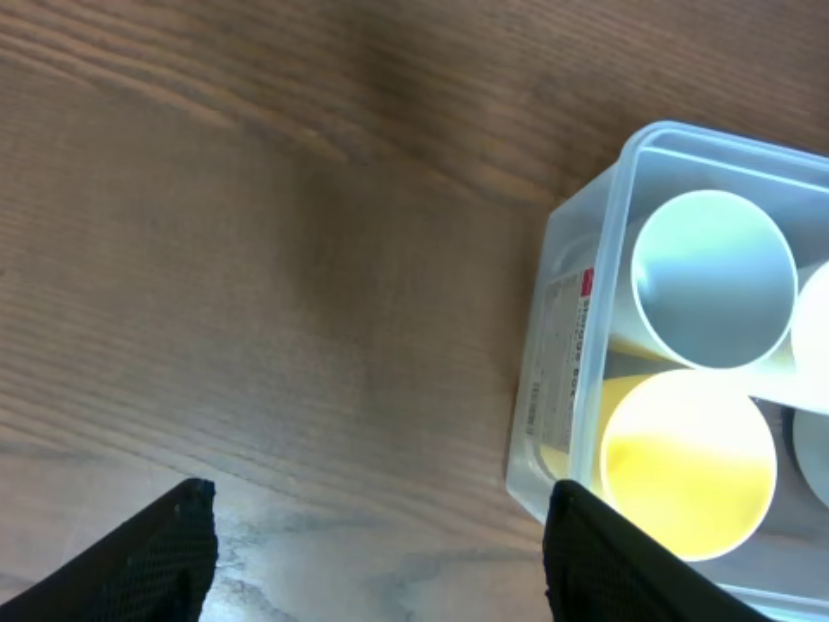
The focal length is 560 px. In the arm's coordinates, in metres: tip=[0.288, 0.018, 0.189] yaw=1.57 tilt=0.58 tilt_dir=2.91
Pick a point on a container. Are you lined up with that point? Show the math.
Container: pixel (810, 571)
Where the gripper would land: (309, 418)
Offset right in the image ≈ 0.290 m
Offset up in the image ≈ -0.087 m
Image right, in the arm's axes = (cos(yaw), sin(yaw)) = (cos(1.57), sin(1.57)) = (0.001, 1.000)
Image up, in the arm's axes = (-sin(yaw), cos(yaw)) = (-1.000, 0.001)
Move = offset right × image right + offset up × image up = 0.290 × (0.001, 1.000) + (-0.087) × (-1.000, 0.001) = (0.087, 0.290) m
Target = tip + move = (0.288, 0.018) + (0.087, 0.290) = (0.375, 0.308) m
Distance to move = √(0.087² + 0.290²) = 0.303 m
Lined up (within 0.02 m)? 0.303 ≥ 0.02, so no
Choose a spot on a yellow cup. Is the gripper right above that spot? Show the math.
Yellow cup: pixel (688, 465)
Where the gripper would land: (309, 418)
Offset right in the image ≈ 0.160 m
Offset up in the image ≈ -0.014 m
Image right, in the arm's axes = (cos(yaw), sin(yaw)) = (cos(1.57), sin(1.57)) = (0.001, 1.000)
Image up, in the arm's axes = (-sin(yaw), cos(yaw)) = (-1.000, 0.001)
Move = offset right × image right + offset up × image up = 0.160 × (0.001, 1.000) + (-0.014) × (-1.000, 0.001) = (0.014, 0.160) m
Target = tip + move = (0.288, 0.018) + (0.014, 0.160) = (0.302, 0.178) m
Distance to move = √(0.014² + 0.160²) = 0.161 m
Lined up (within 0.02 m)? 0.161 ≥ 0.02, so no
